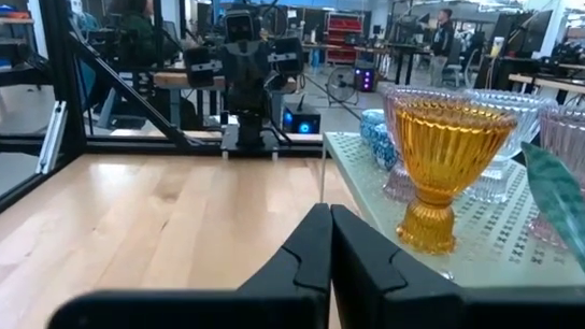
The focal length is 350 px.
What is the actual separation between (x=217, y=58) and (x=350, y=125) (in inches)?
139.32

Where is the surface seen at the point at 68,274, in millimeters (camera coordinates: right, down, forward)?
(-246, 121, 386)

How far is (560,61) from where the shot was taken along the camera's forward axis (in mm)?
3454

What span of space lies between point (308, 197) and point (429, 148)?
41.1cm

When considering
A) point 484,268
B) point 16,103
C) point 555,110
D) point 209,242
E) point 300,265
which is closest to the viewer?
point 300,265

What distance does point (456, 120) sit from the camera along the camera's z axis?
0.191 m

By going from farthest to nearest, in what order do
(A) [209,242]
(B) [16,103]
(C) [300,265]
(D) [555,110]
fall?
(B) [16,103] → (A) [209,242] → (D) [555,110] → (C) [300,265]

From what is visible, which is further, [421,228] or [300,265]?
[421,228]

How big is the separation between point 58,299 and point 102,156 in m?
0.434

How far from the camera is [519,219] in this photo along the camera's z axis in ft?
0.909

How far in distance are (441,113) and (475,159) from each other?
0.034 metres

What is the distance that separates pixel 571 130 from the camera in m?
0.211

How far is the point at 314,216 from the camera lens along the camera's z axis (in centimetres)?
9.3

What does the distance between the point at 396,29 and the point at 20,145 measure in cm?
495.8

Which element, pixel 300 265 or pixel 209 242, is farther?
pixel 209 242

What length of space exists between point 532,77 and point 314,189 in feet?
12.400

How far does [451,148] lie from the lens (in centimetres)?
19.3

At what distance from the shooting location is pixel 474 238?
246mm

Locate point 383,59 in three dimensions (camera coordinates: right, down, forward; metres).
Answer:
(1.365, -1.572, 5.168)

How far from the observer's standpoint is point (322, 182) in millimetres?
602

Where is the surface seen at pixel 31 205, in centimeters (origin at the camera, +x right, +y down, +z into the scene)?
(-38.5, 6.1, 52.0)

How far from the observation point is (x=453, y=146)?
0.191 meters

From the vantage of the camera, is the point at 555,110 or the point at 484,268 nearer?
the point at 484,268
